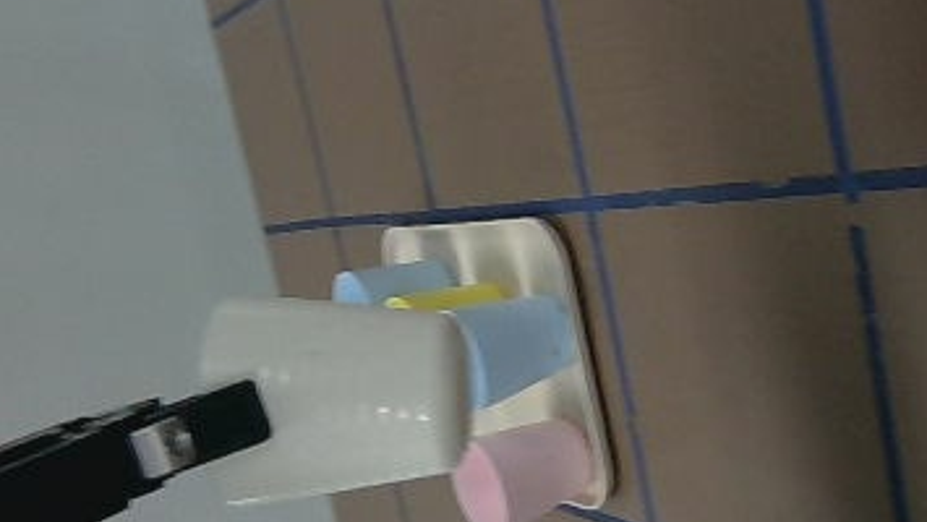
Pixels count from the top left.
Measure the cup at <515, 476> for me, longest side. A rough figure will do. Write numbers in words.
four inches

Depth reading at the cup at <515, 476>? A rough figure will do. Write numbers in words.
thirty-three inches

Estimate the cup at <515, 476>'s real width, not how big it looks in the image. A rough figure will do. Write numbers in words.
three inches

